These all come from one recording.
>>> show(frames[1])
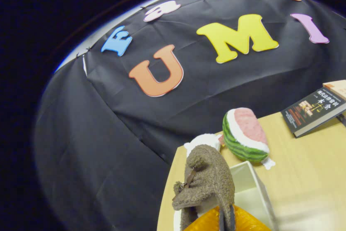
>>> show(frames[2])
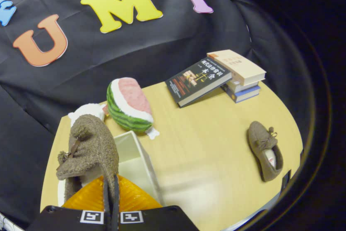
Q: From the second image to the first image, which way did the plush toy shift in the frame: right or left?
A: right
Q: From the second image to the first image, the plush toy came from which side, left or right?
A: left
